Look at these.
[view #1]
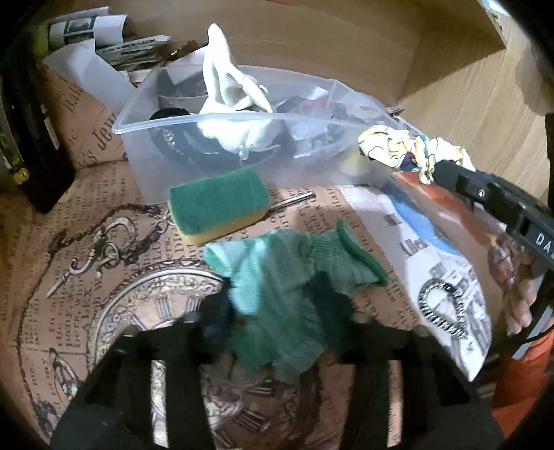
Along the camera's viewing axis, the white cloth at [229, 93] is 0.138 m out.
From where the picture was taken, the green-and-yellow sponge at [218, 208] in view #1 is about 0.125 m away.
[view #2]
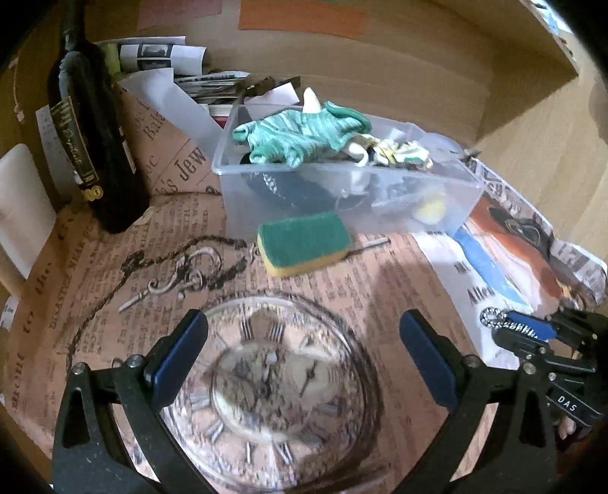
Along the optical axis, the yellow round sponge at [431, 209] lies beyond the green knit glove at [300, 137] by 0.057 m.
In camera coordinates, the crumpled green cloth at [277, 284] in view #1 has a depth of 0.103 m.
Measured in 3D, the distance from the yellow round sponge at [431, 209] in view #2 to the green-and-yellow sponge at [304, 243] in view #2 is 0.136 m.
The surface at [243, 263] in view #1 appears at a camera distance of 0.104 m.
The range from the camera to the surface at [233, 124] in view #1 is 0.114 m.
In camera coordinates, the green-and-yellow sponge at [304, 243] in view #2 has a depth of 0.163 m.
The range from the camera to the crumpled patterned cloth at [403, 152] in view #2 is 0.186 m.
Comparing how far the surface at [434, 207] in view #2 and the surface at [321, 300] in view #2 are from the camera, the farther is the surface at [434, 207] in view #2.
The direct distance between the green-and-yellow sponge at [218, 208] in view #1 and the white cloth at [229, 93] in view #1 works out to 0.091 m.
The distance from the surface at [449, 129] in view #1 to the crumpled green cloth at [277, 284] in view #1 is 0.460 m.
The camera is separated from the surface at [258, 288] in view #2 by 0.168 m.
